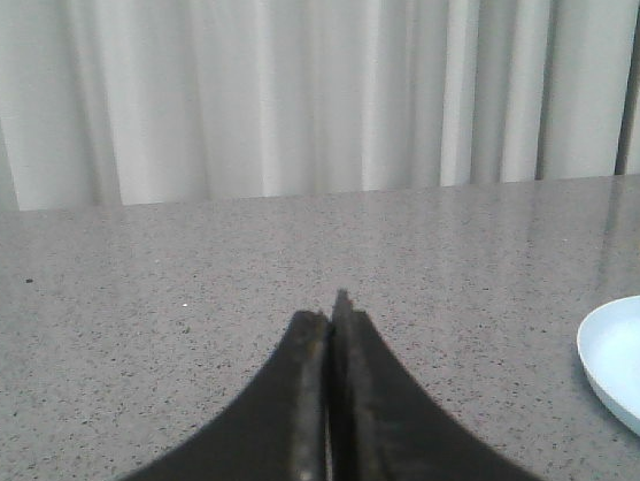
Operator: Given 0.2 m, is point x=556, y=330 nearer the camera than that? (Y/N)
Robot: N.
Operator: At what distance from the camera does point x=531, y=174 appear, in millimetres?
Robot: Approximately 776 mm.
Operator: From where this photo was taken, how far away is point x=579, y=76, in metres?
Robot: Approximately 0.729 m.
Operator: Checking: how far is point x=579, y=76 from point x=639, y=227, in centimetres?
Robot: Approximately 23.9 cm.
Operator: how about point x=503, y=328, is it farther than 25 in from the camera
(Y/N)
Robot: N.
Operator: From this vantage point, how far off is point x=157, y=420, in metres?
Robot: Approximately 0.351 m.
